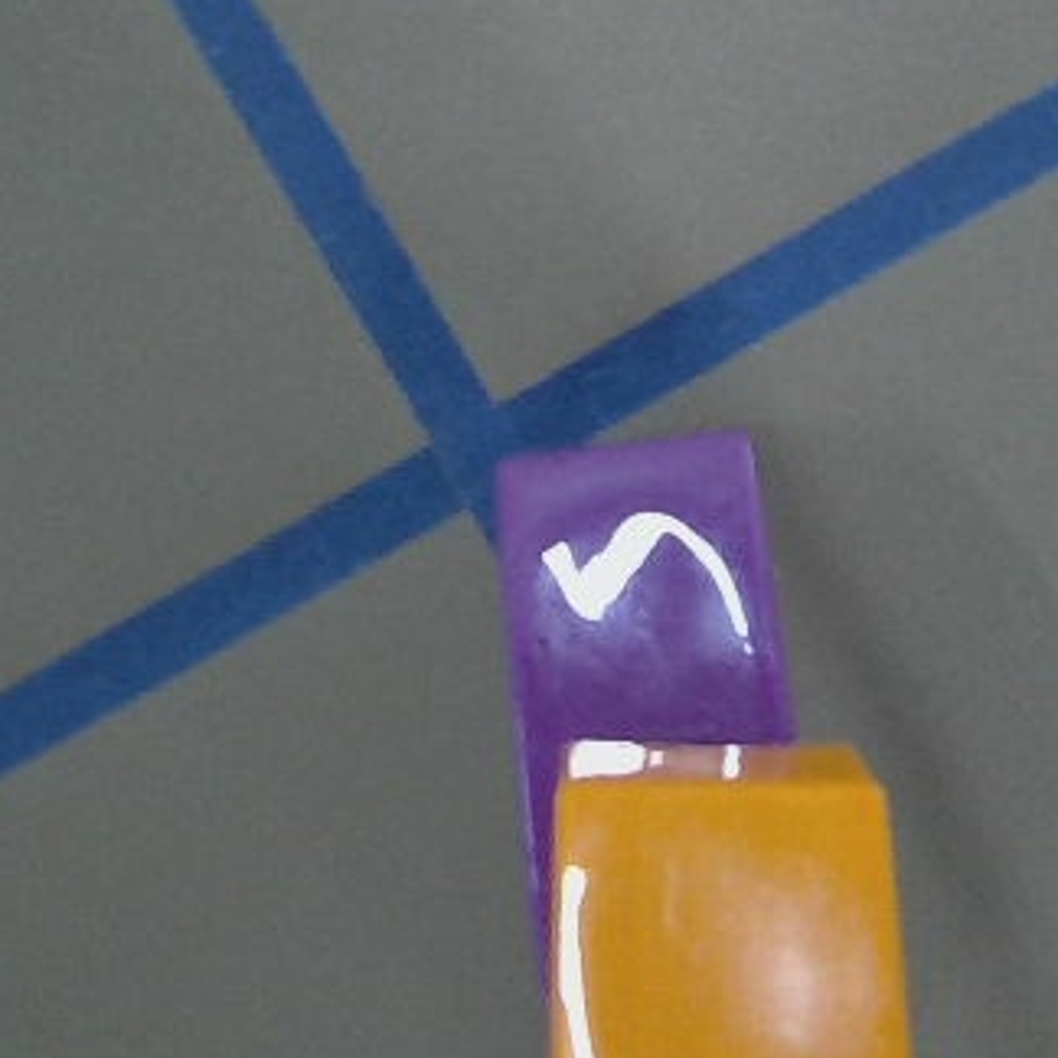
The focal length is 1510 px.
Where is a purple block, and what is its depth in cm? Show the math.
Pixel: (641, 586)
Edge pixels: (515, 688), (785, 661)
Size in the image = sqrt((785 - 515)^2 + (688 - 661)^2) = 271 px
Physical size ≈ 3.1 cm
Distance from the camera = focal length * physical size / size in the image = 1510 * 3.1 / 271 = 17.3 cm
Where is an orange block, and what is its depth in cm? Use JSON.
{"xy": [723, 945], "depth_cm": 13.6}
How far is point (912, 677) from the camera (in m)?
0.20
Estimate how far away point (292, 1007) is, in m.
0.20
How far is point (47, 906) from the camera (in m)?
0.20
